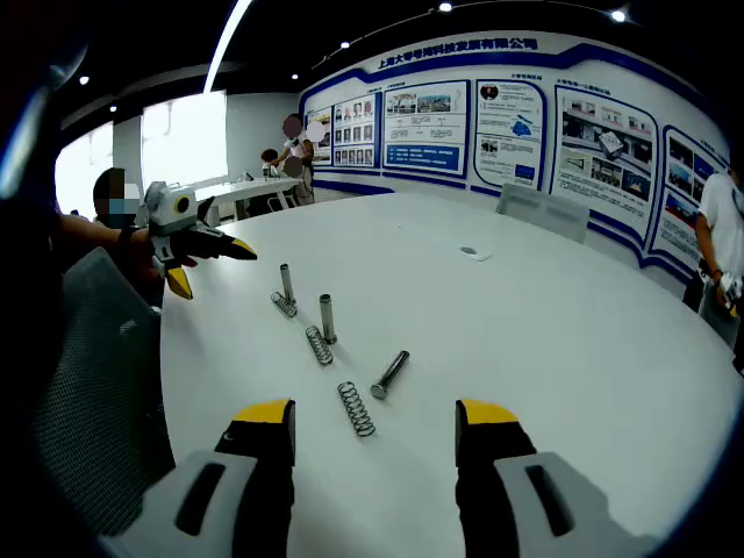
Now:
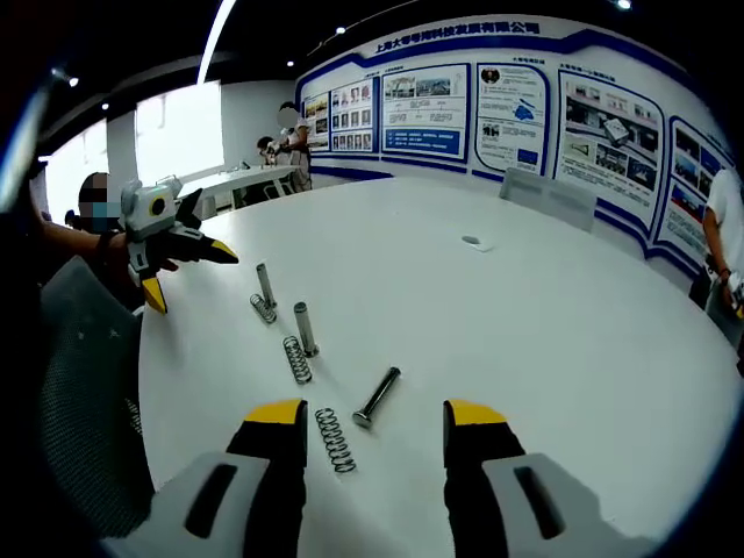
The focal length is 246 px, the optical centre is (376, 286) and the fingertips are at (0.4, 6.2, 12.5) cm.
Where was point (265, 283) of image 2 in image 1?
[287, 281]
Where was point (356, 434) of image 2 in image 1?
[374, 403]
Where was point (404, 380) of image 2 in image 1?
[413, 363]
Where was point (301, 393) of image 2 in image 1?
[322, 373]
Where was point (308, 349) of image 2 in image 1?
[328, 337]
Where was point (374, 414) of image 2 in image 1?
[390, 387]
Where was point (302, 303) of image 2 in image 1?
[327, 295]
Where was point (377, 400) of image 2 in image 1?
[391, 376]
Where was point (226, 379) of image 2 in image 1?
[251, 363]
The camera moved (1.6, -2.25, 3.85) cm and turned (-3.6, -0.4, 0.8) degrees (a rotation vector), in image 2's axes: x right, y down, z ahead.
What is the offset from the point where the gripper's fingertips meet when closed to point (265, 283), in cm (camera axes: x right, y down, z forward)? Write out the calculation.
In image 1: (287, 281)
Lens distortion: too large to triangulate
Depth by eye: about 27.0 cm
Right of the camera: about -13.1 cm
Down from the camera: about -0.4 cm
Offset = (right, down, depth) - fingertips = (-13.1, -0.4, 27.0) - (0.4, 6.2, 12.5) = (-13.5, -6.6, 14.5) cm
Is that point where the fingertips would close? no
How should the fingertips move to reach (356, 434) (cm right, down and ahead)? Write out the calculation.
In image 1: (374, 403)
Lens distortion: too large to triangulate
Depth by eye: about 16.1 cm
Right of the camera: about -1.5 cm
Down from the camera: about 11.1 cm
Offset = (right, down, depth) - fingertips = (-1.5, 11.1, 16.1) - (0.4, 6.2, 12.5) = (-1.9, 4.9, 3.6) cm
Is that point where the fingertips would close? no
